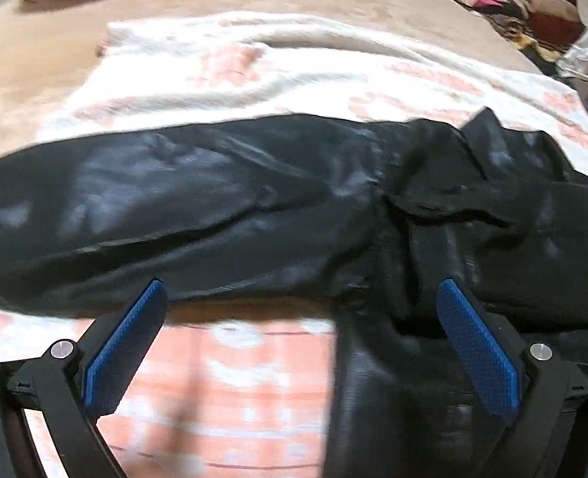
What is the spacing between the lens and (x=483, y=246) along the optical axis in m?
0.211

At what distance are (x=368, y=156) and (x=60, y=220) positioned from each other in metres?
0.237

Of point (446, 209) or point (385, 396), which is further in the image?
point (446, 209)

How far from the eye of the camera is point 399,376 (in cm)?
16.6

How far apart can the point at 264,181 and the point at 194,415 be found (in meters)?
0.159

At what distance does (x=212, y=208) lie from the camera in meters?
0.210

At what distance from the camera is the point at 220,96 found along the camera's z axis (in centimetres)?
31.8

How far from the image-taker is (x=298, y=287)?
7.44 inches

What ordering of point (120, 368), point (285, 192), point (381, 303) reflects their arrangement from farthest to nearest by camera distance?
1. point (285, 192)
2. point (381, 303)
3. point (120, 368)

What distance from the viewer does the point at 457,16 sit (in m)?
0.915

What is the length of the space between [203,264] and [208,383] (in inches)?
2.68

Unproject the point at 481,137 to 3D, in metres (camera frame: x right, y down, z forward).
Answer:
(0.213, -0.108, 0.320)

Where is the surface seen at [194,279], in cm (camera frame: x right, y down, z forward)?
(-5.6, 2.4, 18.3)

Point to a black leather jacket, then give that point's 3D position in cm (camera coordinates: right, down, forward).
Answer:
[246,202], at (-3.2, -2.4, 21.8)

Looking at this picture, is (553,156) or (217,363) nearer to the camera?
(217,363)

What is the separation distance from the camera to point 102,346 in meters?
0.073

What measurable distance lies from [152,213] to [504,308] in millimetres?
238

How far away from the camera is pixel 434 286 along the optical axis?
185 mm
